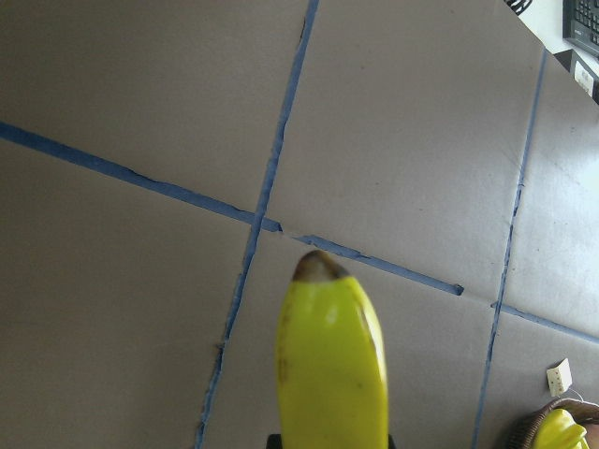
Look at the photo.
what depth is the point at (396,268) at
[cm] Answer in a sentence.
The distance between the lens and the point at (396,268) is 47.9 cm.
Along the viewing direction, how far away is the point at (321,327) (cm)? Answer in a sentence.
The estimated depth of the point at (321,327) from the camera is 12.3 cm.
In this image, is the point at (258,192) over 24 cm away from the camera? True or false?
true
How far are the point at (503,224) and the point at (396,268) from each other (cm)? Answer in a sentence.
The vector from the point at (503,224) to the point at (396,268) has a length of 21.7 cm.
